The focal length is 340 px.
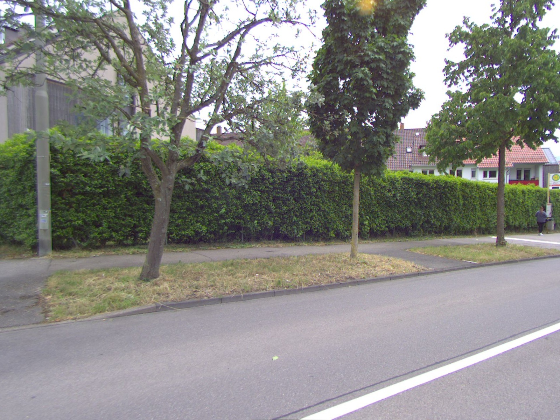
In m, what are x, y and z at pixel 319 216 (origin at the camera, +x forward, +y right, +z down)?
(12.98, 1.51, 0.22)

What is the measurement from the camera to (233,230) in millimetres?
11486

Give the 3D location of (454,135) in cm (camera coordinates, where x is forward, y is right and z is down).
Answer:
(1279, 656, -267)

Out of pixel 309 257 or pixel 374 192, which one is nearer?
pixel 309 257

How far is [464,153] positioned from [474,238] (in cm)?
470

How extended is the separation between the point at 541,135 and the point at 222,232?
41.9ft

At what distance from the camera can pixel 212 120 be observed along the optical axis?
5.23 m

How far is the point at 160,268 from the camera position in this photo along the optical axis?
6.98 metres

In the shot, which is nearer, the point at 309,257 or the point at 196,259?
the point at 196,259

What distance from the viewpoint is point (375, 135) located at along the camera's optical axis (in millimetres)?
8054

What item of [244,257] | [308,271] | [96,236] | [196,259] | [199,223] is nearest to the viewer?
[308,271]

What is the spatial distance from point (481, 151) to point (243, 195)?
355 inches

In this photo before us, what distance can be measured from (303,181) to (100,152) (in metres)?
8.14

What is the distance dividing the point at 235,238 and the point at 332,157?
4580 mm

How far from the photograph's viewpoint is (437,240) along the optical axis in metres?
14.1

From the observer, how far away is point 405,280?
744 centimetres

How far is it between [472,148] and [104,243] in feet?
41.5

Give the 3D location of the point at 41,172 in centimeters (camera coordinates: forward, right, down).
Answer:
(817, -553, -84)

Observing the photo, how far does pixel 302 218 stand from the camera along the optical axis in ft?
41.3

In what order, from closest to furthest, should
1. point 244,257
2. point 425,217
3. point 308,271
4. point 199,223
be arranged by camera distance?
point 308,271, point 244,257, point 199,223, point 425,217

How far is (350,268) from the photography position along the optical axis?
7.83 metres

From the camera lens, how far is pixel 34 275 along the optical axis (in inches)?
255

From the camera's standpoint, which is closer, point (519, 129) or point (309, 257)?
point (309, 257)
